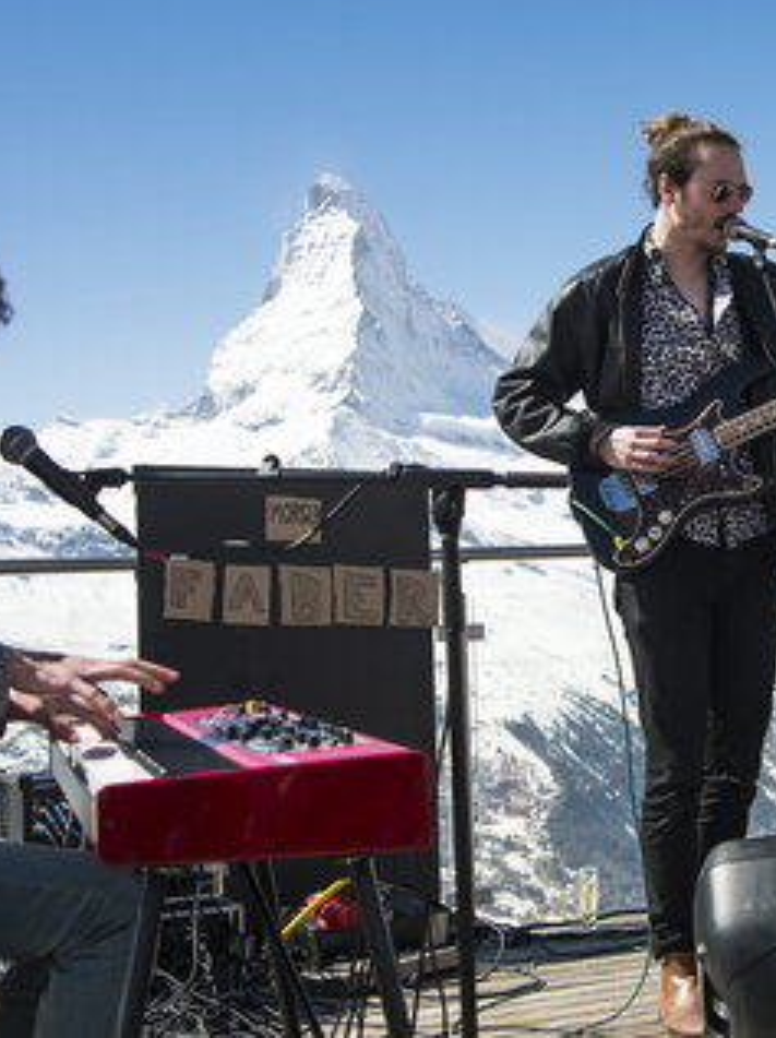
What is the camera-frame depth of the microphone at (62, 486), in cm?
296.3
